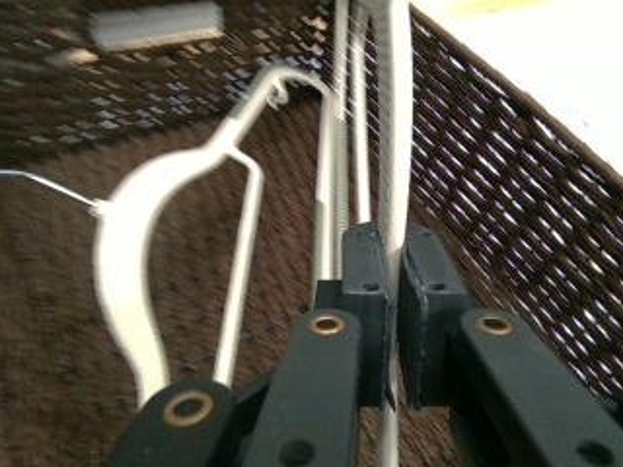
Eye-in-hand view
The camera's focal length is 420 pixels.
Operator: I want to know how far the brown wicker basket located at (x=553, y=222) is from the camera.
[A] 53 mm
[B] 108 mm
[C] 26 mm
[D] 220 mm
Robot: D
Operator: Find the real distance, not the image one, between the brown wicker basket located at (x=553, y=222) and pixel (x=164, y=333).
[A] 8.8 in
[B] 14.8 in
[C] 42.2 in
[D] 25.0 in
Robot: A
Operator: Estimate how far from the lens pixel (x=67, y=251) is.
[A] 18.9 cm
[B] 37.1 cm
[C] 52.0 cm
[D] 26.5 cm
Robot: D
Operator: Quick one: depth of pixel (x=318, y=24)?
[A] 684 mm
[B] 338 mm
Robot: B
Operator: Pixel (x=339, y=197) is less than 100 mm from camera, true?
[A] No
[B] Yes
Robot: A
